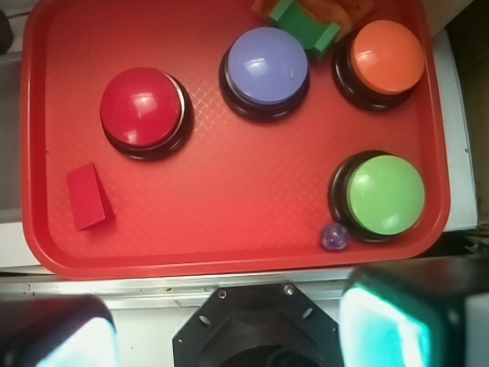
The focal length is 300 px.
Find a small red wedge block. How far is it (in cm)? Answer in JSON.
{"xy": [89, 196], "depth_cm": 27.3}
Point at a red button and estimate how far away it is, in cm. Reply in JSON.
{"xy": [140, 110], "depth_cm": 25.4}
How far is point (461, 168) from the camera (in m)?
0.298
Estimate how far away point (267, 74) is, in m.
0.260
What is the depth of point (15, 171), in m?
0.293
